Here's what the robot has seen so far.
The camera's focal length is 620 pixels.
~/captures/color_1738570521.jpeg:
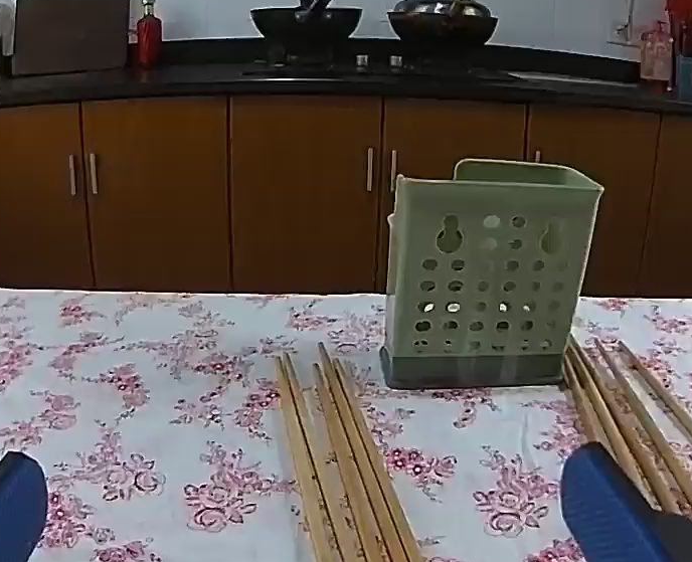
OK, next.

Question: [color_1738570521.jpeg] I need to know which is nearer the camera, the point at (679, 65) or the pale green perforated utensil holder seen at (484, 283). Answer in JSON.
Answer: {"value": "pale green perforated utensil holder seen at (484, 283)"}

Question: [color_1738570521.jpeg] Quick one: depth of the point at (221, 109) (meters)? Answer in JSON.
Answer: {"value_m": 1.45}

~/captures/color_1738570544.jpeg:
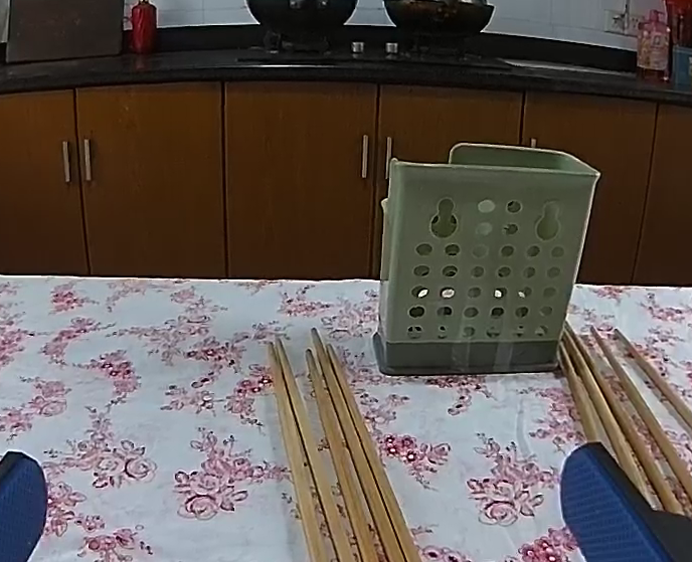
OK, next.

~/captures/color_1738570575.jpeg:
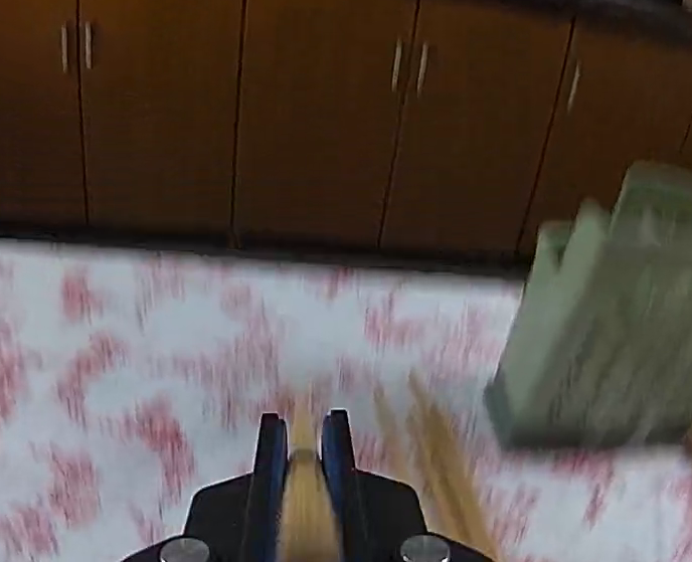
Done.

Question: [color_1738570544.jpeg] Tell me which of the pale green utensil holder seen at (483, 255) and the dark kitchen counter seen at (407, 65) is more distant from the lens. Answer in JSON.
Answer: {"value": "dark kitchen counter"}

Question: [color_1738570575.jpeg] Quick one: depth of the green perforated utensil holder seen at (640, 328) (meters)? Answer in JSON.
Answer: {"value_m": 0.27}

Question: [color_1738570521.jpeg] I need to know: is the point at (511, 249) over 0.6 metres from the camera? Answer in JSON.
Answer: {"value": false}

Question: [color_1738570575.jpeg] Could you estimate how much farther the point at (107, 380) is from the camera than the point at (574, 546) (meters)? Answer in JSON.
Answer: {"value_m": 0.05}

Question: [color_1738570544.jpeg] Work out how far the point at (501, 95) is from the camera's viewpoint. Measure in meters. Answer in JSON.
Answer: {"value_m": 1.49}

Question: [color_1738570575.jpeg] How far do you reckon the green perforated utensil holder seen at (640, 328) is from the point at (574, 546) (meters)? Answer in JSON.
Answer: {"value_m": 0.11}

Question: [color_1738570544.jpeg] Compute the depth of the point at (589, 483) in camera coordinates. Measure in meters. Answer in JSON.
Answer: {"value_m": 0.10}

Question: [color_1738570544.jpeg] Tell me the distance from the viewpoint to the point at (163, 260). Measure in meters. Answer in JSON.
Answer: {"value_m": 1.59}

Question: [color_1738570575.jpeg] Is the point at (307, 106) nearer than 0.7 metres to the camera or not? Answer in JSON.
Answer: {"value": false}

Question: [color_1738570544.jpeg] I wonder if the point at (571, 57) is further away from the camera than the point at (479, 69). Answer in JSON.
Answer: {"value": true}

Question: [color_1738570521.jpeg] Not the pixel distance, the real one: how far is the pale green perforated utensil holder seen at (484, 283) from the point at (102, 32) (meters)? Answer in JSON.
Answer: {"value_m": 1.86}

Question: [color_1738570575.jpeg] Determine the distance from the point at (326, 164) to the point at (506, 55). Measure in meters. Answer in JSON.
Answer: {"value_m": 0.50}

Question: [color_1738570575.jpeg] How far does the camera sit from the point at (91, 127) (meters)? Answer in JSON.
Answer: {"value_m": 1.36}

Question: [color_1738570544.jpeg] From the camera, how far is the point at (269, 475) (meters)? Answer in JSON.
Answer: {"value_m": 0.31}

